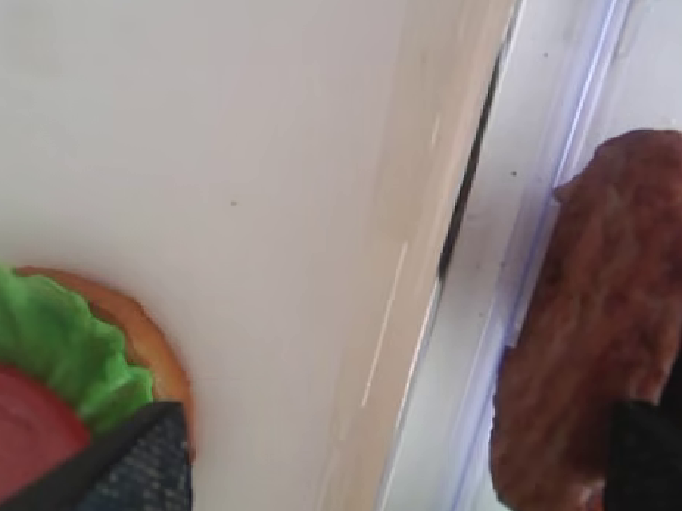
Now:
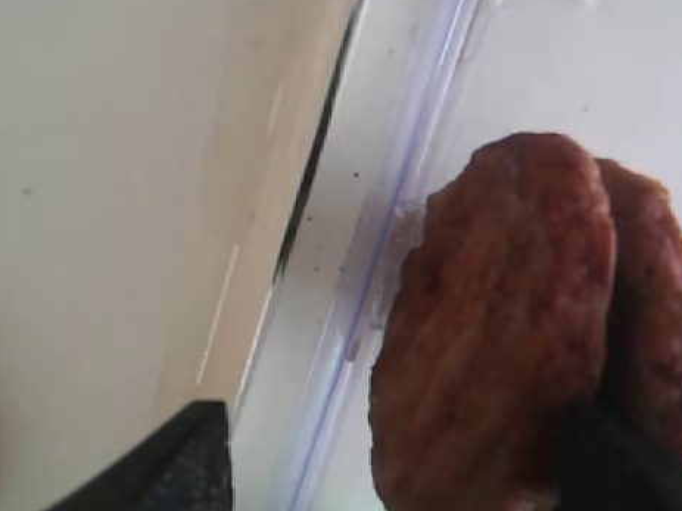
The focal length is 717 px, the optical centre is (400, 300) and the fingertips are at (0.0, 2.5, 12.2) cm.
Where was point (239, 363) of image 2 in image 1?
[403, 369]
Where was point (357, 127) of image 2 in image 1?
[514, 128]
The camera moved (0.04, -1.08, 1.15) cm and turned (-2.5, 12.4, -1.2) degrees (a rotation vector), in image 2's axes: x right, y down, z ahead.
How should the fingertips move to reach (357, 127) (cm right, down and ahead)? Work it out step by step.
In image 1: (514, 128)
Lens distortion: small
Corrected for the turn = (514, 128) rotated by (2.5, -12.4, 1.2) degrees = (362, 97)
Parallax in y = 97 − 127 = -30 px
Pixels from centre = 97 − 300 = -203 px
Depth = (focal length × move down − pixels from centre × move ahead) / parallax = (717 × (-1.08) − (-203) × 1.15) / (-30) = (-774.36 − (-233.45)) / (-30) = -540.91 / (-30) = 18.0 cm
Right of the camera = (x − centre x) × depth / focal length = (357 − 400) × 18.0 / 717 = -1.1 cm
Down from the camera = (y − centre y) × depth / focal length = (127 − 300) × 18.0 / 717 = -4.3 cm
From the fingertips = (right, down, depth) − fingertips = (-1.1, -4.3, 18.0) − (0.0, 2.5, 12.2) = (-1.1, -6.8, 5.8) cm
Is that point where the fingertips would close? no
